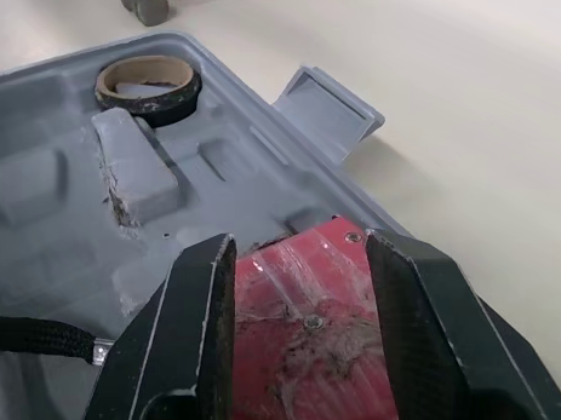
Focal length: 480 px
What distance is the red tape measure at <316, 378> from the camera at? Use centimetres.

~10.3cm

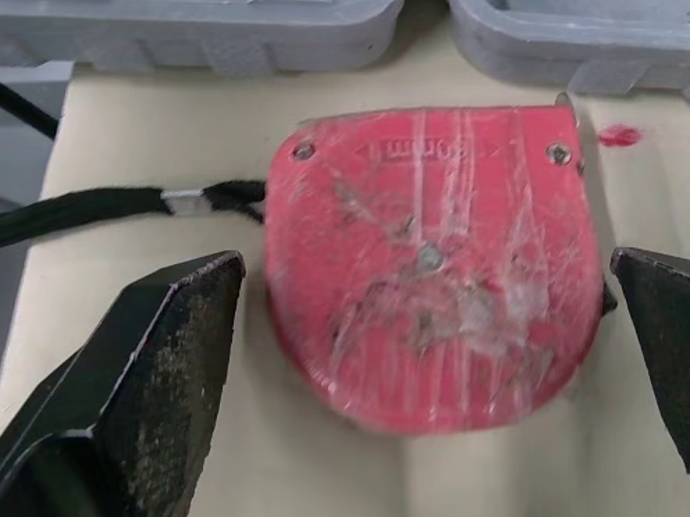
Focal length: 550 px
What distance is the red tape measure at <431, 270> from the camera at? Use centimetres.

~8.8cm

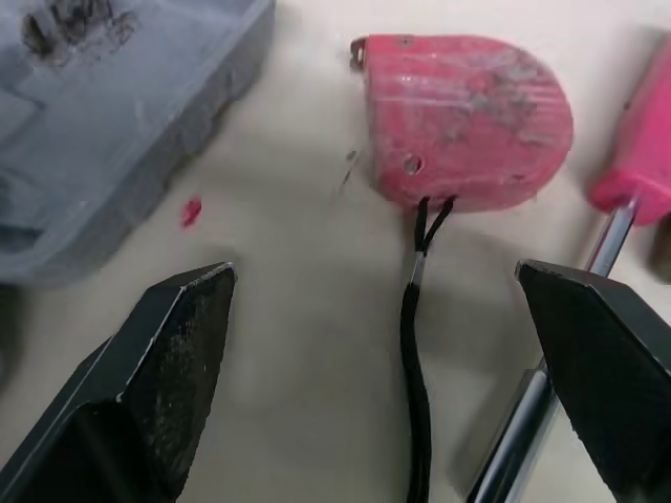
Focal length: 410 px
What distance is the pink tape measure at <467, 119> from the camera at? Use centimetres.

~12.2cm

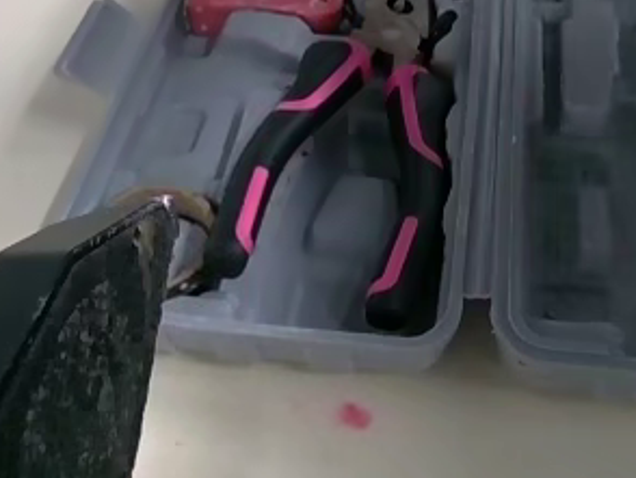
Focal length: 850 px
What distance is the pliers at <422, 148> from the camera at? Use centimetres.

~25.6cm

